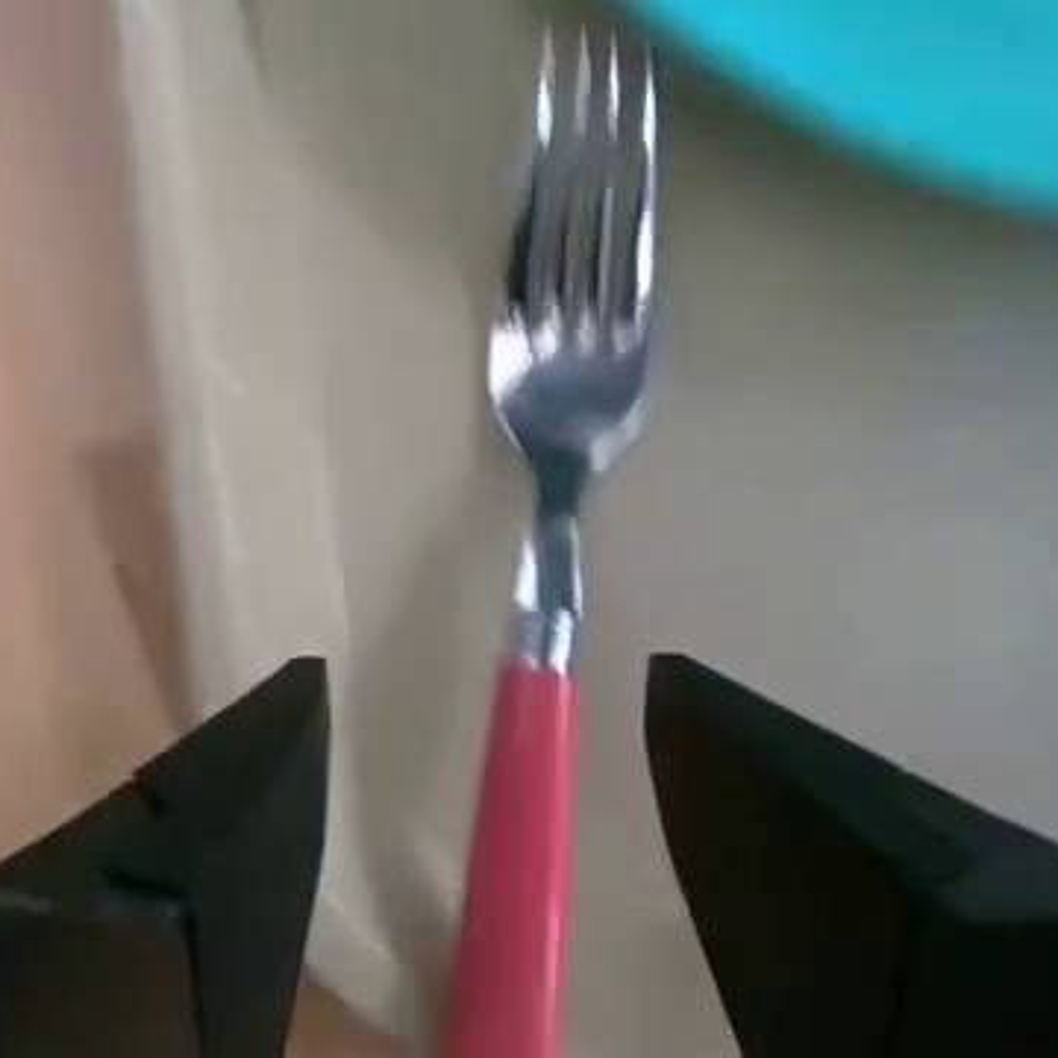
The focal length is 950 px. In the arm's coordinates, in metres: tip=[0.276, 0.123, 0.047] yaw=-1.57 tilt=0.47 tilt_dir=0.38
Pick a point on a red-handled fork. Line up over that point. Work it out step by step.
Red-handled fork: at (545, 677)
Going straight down, the gripper lands at: (529, 666)
Error right in the picture ≈ 0.002 m
Error up in the picture ≈ -0.002 m
Picture right, in the arm's axes = (cos(yaw), sin(yaw)) = (cos(-1.57), sin(-1.57)) = (0.001, -1.000)
Picture up, in the arm's axes = (-sin(yaw), cos(yaw)) = (1.000, 0.001)
Move = error right · picture right + error up · picture up = 0.002 · (0.001, -1.000) + (-0.002) · (1.000, 0.001) = (-0.002, -0.002) m
Target = tip + move = (0.276, 0.123) + (-0.002, -0.002) = (0.274, 0.121) m
Distance to move = √((-0.002)² + (-0.002)²) = 0.003 m
Lined up already (within 0.02 m)? 0.003 < 0.02, so yes
